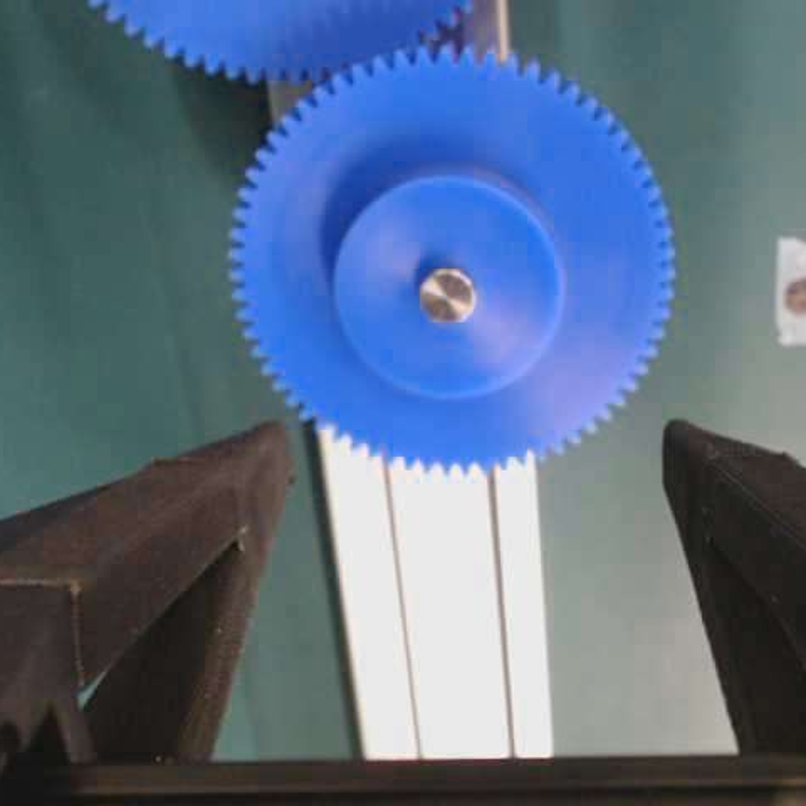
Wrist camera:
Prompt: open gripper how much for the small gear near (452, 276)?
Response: Approx. 10.1 cm

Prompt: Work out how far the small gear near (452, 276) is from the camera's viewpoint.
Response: Approx. 23.1 cm

